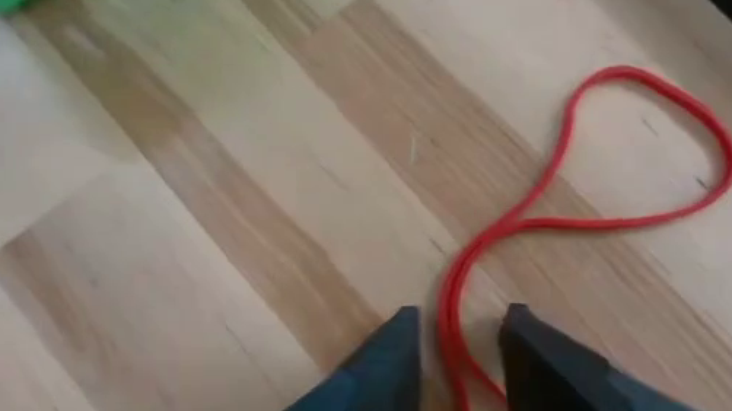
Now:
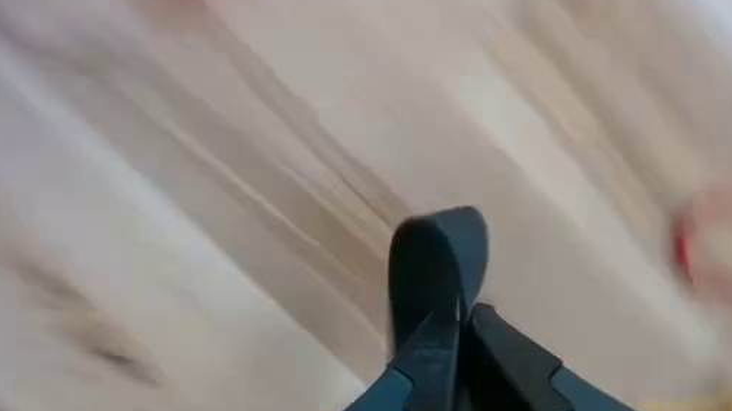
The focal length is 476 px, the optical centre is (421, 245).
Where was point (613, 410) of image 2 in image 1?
on the gripper
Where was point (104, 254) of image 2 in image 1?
out of view
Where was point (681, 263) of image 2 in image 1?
out of view
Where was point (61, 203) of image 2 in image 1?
out of view
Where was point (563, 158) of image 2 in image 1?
out of view
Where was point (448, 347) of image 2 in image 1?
on the gripper
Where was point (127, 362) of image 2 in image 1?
out of view
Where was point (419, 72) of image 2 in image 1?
out of view
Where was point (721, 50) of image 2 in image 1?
out of view
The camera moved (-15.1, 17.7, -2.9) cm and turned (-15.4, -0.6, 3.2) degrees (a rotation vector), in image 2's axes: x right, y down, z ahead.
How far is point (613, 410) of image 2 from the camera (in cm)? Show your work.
Match in image 1: it moves with the camera, so can't triangulate
Depth ≈ 6.1 cm
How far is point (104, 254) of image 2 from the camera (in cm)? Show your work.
Match in image 1: out of view, so can't triangulate
Depth ≈ 15.5 cm
